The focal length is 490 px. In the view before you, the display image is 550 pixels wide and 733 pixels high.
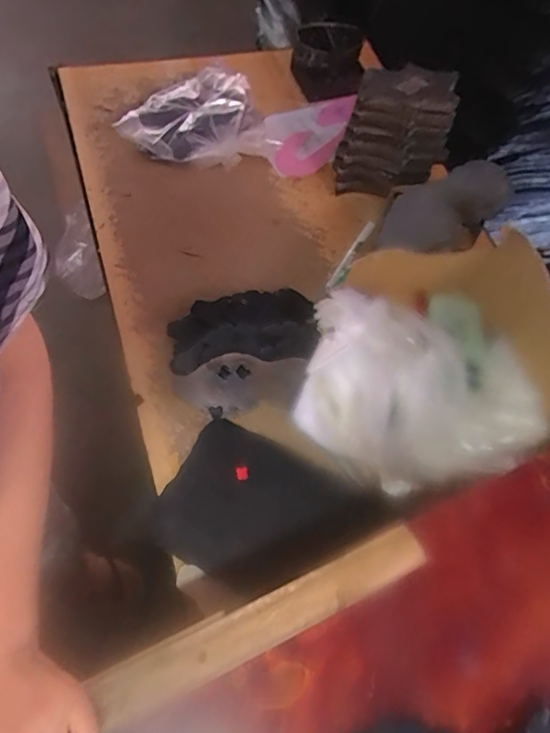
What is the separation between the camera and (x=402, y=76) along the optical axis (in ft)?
2.358

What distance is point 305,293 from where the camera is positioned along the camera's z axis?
0.726 metres

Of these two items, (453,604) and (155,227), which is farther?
(155,227)

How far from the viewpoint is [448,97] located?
0.720 meters

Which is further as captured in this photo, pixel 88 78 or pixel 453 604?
pixel 88 78

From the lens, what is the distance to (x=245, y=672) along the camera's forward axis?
375 mm

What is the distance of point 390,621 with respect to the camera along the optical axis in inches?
16.03

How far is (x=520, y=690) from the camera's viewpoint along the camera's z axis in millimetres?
383

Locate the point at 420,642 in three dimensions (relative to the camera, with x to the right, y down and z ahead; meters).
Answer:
(0.119, 0.225, 0.402)

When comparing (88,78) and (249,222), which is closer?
(249,222)

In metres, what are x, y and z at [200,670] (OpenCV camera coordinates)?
(-0.053, 0.216, 0.350)

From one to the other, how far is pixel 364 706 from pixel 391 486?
21.7cm

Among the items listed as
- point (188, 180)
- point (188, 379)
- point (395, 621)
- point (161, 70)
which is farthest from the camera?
point (161, 70)

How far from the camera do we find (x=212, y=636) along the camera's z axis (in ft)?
1.176

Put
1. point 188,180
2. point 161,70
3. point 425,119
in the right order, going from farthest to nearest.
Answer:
point 161,70 > point 188,180 > point 425,119

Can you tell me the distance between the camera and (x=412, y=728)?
0.361 metres

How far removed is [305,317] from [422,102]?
35.5 centimetres

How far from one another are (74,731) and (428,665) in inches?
10.30

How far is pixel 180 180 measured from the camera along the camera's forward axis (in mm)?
804

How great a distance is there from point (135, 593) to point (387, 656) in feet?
2.855

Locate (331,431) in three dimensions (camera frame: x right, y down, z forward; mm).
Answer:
(66, 76, 574)

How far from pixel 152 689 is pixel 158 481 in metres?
0.257

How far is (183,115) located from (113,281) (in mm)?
304
